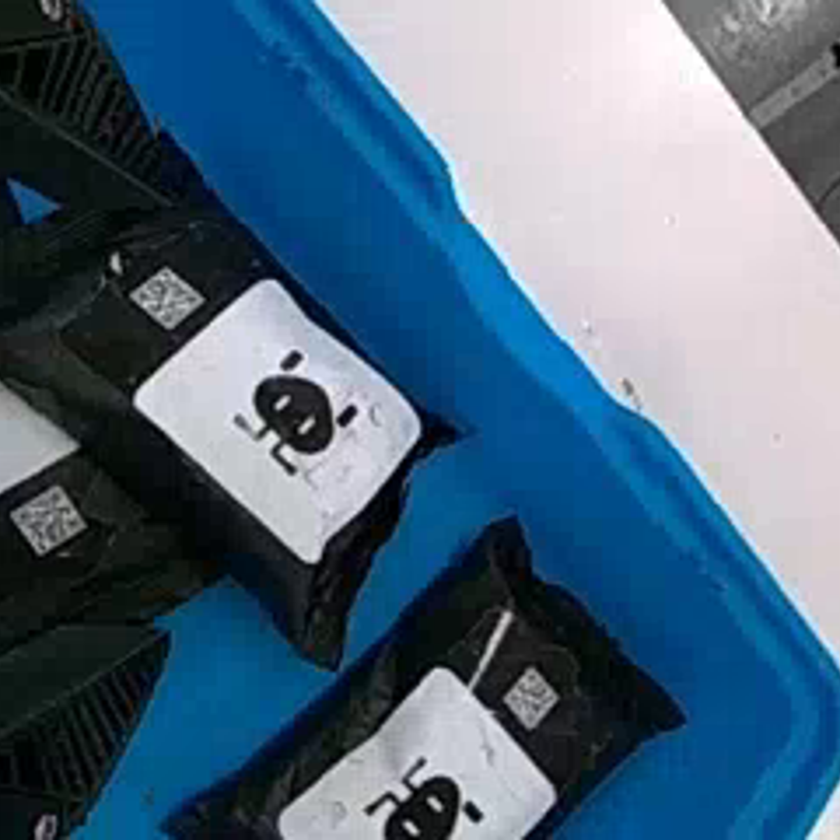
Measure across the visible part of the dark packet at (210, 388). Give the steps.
Physical span ≈ 12.7 cm
Opposite edges: (26, 231), (386, 537)
Span in the image = √((386 − 26)² + (537 − 231)²) = 472 px
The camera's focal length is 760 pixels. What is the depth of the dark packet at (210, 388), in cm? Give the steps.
Distance = focal length × physical span / span in the image = 760 × 12.7 / 472 = 20.4 cm
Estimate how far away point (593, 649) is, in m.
0.242
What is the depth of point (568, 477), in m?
0.232
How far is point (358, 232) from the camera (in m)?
0.222
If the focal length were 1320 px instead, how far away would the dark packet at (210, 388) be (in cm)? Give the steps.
Distance = focal length × physical span / span in the image = 1320 × 12.7 / 472 = 35.5 cm
